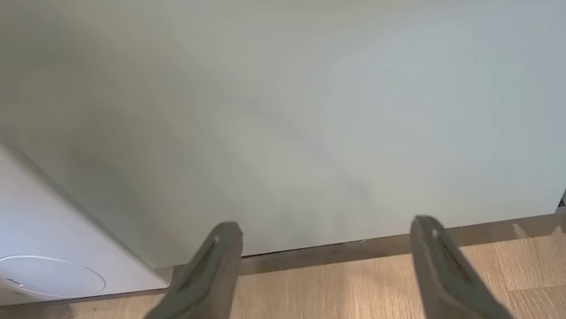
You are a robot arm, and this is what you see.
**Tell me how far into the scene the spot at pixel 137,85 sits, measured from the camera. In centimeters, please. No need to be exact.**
26

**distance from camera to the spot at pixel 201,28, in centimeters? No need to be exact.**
23

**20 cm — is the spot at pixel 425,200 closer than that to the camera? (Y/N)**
N

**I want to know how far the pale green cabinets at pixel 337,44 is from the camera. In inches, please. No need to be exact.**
9

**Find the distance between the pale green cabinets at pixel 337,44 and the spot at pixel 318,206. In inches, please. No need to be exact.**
6

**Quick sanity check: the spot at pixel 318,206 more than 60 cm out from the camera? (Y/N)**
N

